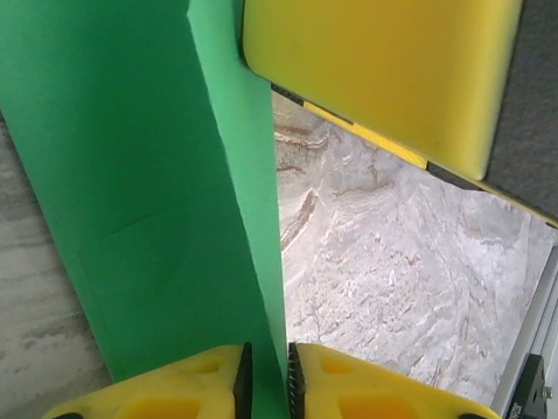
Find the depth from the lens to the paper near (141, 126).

about 7.1 cm

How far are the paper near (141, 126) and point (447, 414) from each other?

about 6.1 cm

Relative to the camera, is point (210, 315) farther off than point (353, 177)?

nope

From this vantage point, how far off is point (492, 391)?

about 31.9 cm

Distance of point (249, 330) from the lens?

about 8.3 cm

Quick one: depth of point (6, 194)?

about 7.5 cm

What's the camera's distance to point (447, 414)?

about 6.3 cm

